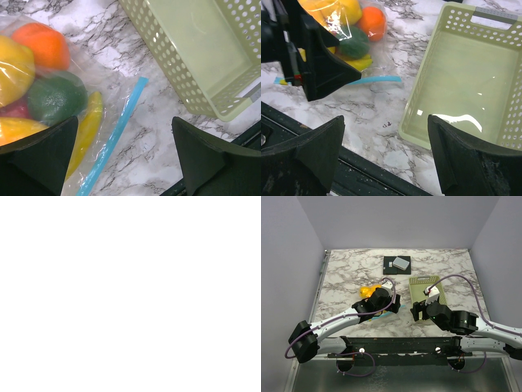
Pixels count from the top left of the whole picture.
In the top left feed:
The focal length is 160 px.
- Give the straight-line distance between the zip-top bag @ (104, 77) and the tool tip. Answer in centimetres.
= 15
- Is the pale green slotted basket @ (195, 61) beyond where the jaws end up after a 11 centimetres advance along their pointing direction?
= yes
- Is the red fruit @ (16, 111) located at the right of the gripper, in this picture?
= no
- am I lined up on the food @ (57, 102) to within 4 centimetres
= no
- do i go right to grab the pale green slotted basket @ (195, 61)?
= yes
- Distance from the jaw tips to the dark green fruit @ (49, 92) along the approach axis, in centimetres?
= 3
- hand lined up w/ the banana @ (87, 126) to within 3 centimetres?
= no
